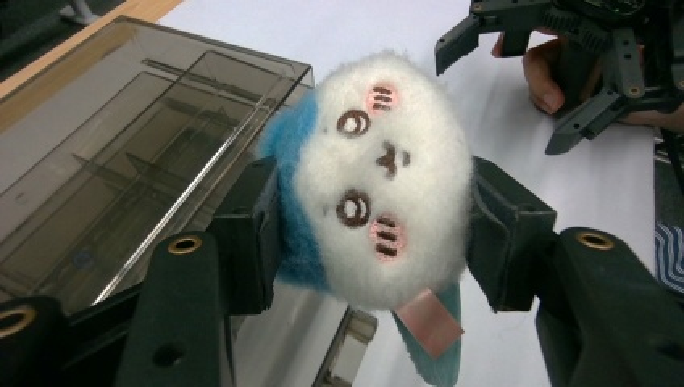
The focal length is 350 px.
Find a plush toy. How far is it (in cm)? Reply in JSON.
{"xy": [367, 145], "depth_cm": 7.3}
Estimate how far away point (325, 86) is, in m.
0.084
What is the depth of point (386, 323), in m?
0.216
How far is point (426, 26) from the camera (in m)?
0.378
